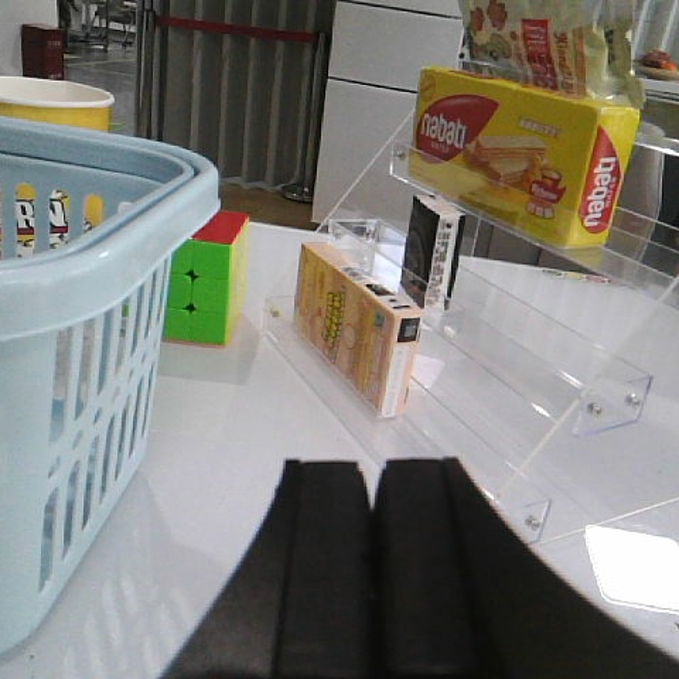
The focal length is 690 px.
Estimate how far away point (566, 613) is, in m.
0.07
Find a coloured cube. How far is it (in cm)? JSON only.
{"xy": [208, 279], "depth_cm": 55.4}
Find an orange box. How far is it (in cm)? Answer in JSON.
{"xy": [531, 156], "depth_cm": 47.3}
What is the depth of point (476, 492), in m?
0.10
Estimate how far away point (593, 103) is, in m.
0.43
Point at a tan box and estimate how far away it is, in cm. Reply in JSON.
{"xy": [361, 326], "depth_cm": 51.1}
